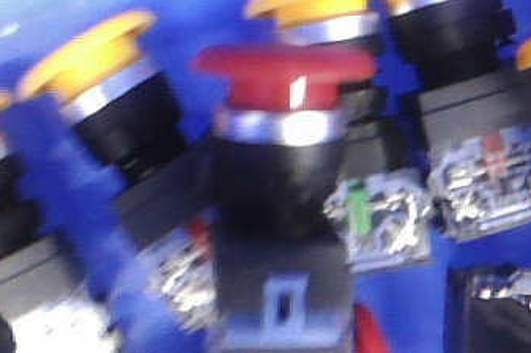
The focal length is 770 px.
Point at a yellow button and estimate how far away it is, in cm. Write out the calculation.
Position in the image: (103, 49)
Opposite edges: (25, 98), (155, 18)
Size in the image = sqrt((155 - 25)^2 + (98 - 18)^2) = 153 px
Physical size: about 3.6 cm
Distance = focal length * physical size / size in the image = 770 * 3.6 / 153 = 18.1 cm
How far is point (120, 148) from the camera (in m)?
0.184
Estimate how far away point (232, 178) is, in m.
0.156
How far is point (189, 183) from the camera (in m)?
0.186
